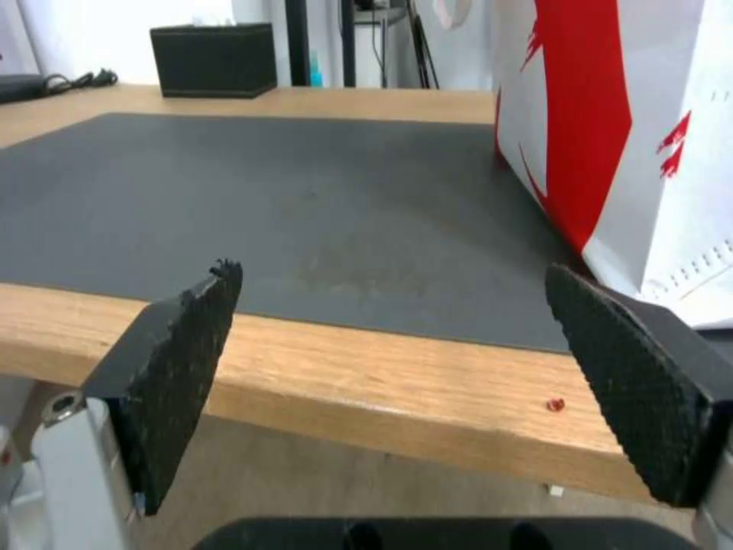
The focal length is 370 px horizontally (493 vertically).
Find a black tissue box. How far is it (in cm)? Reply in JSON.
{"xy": [214, 49], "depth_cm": 70.0}
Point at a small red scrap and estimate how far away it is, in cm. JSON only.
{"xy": [556, 403], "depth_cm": 20.5}
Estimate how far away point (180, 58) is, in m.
0.717
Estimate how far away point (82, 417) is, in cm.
6.8
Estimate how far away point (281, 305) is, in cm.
27.0
